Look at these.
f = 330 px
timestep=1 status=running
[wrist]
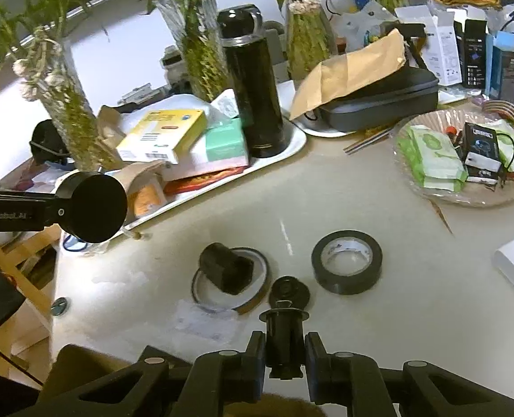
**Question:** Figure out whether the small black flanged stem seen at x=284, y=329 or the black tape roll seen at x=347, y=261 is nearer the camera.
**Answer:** The small black flanged stem

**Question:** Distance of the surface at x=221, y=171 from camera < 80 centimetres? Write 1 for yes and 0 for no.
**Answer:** 1

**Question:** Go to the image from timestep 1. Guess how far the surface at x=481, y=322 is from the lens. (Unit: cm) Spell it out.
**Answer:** Twenty-five centimetres

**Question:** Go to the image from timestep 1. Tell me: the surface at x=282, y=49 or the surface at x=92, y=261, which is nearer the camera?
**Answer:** The surface at x=92, y=261

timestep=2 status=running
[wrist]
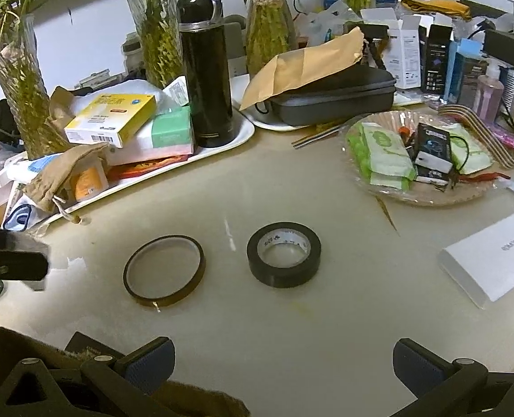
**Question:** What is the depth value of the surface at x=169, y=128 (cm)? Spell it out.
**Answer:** Forty-seven centimetres

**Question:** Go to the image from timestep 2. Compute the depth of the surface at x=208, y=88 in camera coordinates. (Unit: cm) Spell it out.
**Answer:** Forty-seven centimetres

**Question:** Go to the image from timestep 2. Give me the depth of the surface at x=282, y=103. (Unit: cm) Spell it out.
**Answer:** Forty-nine centimetres

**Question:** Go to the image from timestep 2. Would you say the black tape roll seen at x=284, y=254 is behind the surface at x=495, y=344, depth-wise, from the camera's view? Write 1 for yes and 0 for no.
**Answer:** 1

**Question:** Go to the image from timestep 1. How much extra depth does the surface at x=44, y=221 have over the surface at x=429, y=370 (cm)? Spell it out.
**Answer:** Eleven centimetres

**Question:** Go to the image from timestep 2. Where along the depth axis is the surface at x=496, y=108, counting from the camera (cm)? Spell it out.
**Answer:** Fifty centimetres

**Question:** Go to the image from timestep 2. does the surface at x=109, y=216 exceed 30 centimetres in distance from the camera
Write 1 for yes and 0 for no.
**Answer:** 1

